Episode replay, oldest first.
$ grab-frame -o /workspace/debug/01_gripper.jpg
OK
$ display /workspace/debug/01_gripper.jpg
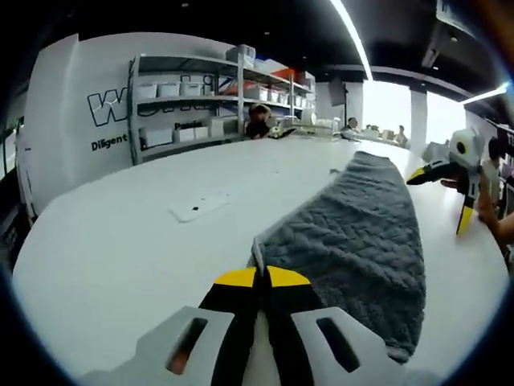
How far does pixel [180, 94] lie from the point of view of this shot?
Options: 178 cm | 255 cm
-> 178 cm
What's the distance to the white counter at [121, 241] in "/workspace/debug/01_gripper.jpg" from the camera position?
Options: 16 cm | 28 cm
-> 16 cm
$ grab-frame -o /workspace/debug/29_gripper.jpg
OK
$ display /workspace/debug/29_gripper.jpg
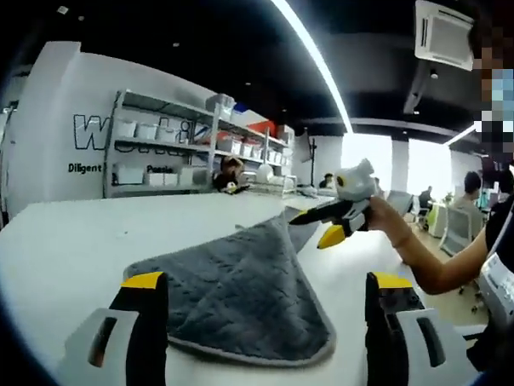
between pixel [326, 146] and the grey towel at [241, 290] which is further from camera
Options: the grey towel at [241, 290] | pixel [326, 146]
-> pixel [326, 146]
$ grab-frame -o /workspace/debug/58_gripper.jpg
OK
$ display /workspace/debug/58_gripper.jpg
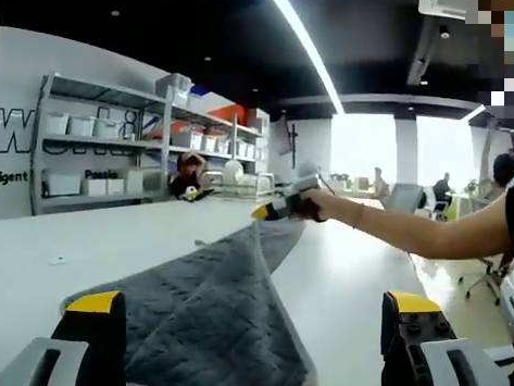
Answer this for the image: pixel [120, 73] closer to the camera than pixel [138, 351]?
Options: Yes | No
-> No
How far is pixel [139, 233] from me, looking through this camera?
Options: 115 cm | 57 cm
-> 57 cm
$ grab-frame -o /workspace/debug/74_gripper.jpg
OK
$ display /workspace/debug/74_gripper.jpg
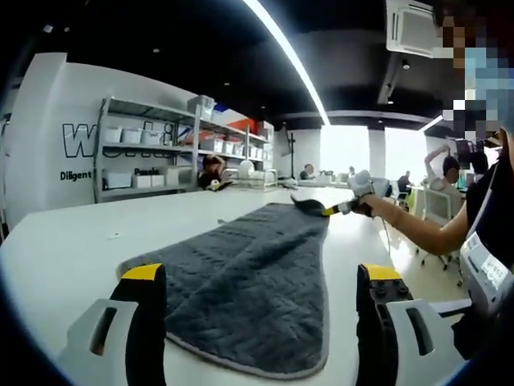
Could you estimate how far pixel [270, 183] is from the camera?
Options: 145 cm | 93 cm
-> 145 cm
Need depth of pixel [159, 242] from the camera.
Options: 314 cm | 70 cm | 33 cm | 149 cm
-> 33 cm
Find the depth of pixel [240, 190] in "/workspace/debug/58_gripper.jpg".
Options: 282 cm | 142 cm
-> 142 cm
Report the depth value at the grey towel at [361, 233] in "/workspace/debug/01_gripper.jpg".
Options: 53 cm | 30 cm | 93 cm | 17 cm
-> 17 cm
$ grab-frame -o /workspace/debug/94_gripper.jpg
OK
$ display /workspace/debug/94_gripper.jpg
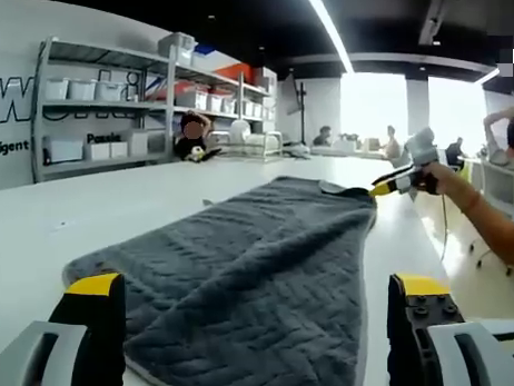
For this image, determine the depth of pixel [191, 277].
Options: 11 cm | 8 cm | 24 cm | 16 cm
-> 24 cm
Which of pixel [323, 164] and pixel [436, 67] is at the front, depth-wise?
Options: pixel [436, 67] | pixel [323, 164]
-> pixel [323, 164]
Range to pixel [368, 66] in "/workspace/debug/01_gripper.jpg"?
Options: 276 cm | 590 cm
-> 276 cm
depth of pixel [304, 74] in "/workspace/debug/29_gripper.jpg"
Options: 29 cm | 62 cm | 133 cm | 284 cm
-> 284 cm
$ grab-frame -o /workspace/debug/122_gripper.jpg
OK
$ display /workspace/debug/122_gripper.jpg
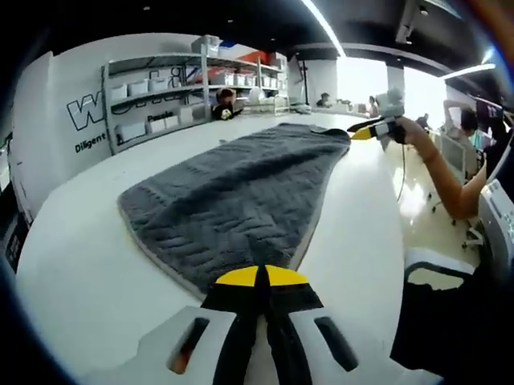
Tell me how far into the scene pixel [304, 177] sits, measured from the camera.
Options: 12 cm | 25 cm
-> 25 cm
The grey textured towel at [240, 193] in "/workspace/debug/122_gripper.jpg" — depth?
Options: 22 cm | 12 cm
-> 22 cm
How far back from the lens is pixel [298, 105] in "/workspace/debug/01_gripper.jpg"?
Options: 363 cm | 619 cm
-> 363 cm
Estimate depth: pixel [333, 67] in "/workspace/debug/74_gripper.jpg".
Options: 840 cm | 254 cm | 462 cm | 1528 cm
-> 254 cm
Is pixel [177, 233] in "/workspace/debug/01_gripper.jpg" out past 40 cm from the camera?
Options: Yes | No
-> No
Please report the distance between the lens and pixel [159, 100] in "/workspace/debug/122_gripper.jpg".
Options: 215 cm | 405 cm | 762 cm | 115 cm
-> 215 cm
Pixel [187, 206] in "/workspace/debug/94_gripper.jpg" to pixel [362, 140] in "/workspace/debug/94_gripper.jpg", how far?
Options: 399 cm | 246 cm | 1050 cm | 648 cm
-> 399 cm
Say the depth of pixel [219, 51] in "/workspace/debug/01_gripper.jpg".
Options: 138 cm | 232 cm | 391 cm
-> 232 cm
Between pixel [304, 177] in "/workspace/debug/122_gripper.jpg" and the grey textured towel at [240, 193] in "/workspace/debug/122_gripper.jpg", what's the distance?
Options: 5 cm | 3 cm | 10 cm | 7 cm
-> 10 cm
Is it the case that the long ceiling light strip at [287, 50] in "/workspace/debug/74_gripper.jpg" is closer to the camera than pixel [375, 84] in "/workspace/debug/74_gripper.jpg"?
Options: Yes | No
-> Yes
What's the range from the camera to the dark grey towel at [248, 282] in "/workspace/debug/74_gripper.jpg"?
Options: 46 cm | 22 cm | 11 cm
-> 22 cm
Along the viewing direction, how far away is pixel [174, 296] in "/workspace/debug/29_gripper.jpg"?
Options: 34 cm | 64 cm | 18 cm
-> 18 cm
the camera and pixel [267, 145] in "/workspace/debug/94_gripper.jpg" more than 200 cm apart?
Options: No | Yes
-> No
